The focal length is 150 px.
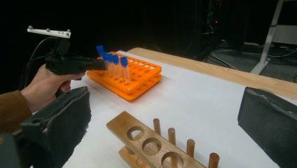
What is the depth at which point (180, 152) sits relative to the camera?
0.165 m

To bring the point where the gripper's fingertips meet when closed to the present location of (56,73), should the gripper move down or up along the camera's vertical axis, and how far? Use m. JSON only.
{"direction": "up", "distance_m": 0.031}

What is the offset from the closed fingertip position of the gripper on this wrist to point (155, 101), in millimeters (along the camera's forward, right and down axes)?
(256, 10, 34)

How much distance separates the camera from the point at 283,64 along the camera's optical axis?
143.3cm

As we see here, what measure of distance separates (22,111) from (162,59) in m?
0.452

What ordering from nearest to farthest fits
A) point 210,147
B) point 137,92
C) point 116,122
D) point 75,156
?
point 116,122, point 210,147, point 75,156, point 137,92

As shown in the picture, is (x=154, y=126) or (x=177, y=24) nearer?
(x=154, y=126)

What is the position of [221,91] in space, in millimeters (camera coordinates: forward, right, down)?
(362, 174, 17)

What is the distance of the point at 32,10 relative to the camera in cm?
85.5

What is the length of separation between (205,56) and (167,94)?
5.179ft

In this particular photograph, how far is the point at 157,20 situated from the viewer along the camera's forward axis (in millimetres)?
1633

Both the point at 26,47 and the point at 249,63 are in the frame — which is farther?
the point at 249,63

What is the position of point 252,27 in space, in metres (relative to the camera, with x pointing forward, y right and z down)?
(1.758, 1.219, -0.662)

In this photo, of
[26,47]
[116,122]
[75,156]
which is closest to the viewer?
[116,122]

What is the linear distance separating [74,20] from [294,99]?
119.1 cm

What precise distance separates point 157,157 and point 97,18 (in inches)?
49.09

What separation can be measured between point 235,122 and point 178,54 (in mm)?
1484

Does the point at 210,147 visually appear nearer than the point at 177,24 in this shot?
Yes

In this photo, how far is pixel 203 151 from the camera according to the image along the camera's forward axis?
0.249m

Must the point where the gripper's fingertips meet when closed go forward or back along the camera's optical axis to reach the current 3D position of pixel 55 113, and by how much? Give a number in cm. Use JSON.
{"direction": "back", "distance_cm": 5.1}

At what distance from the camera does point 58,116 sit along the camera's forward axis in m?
0.061

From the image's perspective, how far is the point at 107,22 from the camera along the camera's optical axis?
1.264 m

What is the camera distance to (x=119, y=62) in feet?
1.137

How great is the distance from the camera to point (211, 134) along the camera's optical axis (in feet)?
0.895

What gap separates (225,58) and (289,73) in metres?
0.568

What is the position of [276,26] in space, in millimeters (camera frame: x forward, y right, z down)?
(1243, 1057, -479)

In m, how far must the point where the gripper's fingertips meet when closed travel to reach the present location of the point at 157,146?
0.103
